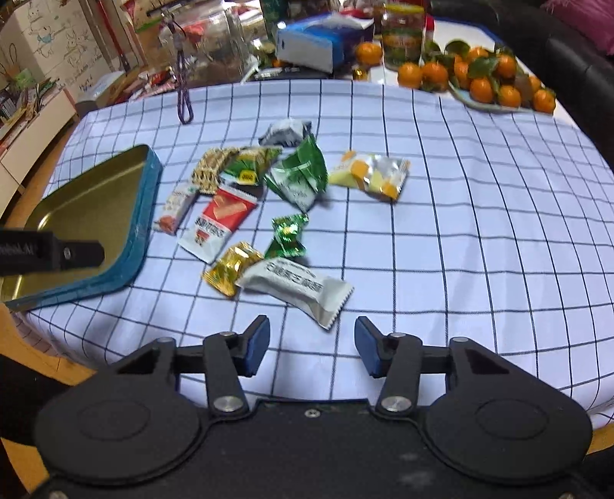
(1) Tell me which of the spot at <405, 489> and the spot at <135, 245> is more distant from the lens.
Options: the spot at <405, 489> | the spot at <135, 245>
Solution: the spot at <135, 245>
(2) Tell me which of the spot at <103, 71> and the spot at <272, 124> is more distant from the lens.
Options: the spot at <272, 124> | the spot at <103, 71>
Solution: the spot at <103, 71>
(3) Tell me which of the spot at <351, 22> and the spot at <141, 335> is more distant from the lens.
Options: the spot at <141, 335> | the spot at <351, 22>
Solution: the spot at <351, 22>
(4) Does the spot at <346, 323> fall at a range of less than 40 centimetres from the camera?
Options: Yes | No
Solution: Yes
